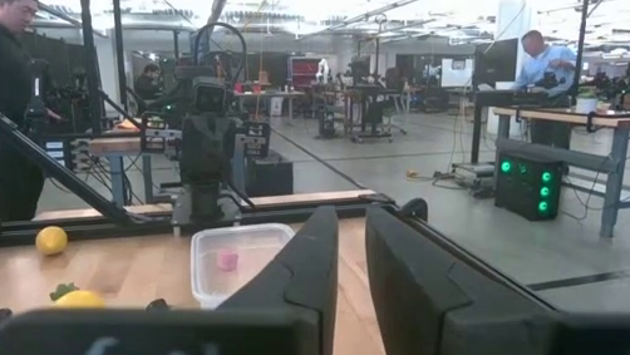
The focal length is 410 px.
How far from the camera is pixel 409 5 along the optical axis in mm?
5249

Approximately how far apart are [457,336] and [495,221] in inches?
141.37

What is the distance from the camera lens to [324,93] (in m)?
5.212

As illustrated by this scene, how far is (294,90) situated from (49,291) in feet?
15.664

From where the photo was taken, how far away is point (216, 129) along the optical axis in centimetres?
60.5

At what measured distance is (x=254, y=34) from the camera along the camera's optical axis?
504.6cm

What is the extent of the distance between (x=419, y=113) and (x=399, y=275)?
18.213 feet

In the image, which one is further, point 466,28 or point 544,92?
point 466,28

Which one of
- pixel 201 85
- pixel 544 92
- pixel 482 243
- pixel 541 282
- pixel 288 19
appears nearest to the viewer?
pixel 201 85

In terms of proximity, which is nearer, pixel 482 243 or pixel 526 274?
pixel 526 274

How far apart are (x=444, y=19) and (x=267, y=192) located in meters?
4.155

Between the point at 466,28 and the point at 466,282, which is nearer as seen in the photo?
the point at 466,282

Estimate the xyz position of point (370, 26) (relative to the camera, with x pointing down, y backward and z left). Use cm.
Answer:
(-197.3, -529.0, -73.0)

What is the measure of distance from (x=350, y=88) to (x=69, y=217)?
4.765 meters

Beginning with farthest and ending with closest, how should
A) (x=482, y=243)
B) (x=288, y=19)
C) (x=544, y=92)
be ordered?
1. (x=288, y=19)
2. (x=544, y=92)
3. (x=482, y=243)

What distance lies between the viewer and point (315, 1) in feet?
16.670

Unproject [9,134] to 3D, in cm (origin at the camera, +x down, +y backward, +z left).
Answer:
(-6.7, -62.5, 48.3)

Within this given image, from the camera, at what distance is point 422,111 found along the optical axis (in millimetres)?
5391

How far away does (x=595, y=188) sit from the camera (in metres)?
3.526

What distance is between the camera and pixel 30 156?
0.645 metres

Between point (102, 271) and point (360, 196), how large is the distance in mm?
512

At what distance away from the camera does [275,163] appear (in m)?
2.412

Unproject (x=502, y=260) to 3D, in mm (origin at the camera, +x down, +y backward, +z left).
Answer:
(524, -2633, -1191)
